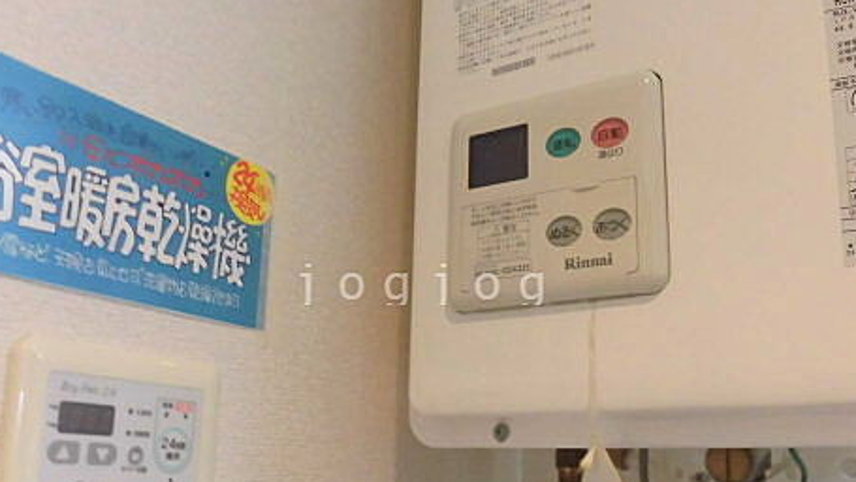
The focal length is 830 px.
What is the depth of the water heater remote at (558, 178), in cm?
46.9
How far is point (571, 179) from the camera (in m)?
0.461
